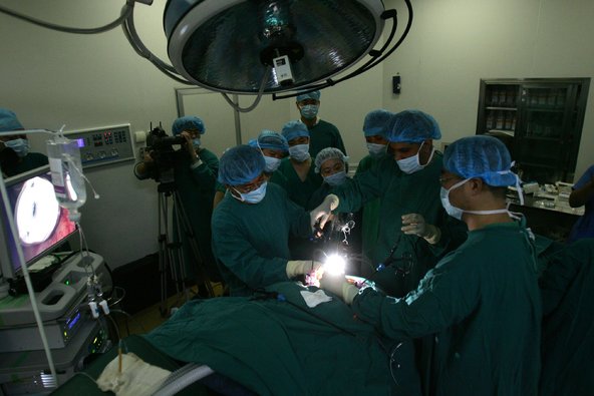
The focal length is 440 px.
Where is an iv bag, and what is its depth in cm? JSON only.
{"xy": [67, 174], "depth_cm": 132.7}
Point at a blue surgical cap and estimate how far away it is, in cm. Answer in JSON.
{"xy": [481, 159], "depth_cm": 165.1}
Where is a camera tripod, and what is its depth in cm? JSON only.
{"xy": [176, 248], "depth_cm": 322.6}
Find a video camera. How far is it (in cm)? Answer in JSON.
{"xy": [162, 153], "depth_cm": 300.1}
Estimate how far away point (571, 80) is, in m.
4.048
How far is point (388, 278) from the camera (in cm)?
234.3
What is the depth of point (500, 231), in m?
1.543
